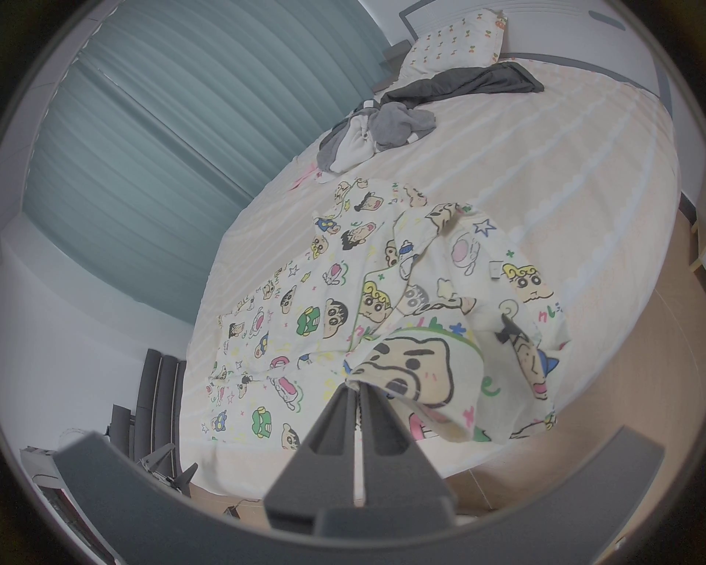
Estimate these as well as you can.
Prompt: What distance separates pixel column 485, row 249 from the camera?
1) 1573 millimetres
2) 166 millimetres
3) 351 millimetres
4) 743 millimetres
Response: 2) 166 millimetres

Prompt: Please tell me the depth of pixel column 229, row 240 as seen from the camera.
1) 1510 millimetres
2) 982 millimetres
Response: 2) 982 millimetres

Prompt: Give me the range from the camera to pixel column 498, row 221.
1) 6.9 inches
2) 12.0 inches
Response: 1) 6.9 inches

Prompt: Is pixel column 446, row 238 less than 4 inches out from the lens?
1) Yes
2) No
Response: 2) No

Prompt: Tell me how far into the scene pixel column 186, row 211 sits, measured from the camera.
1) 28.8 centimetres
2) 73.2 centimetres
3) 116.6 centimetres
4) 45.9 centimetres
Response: 3) 116.6 centimetres

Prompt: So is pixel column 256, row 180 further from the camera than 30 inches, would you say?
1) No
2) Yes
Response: 2) Yes

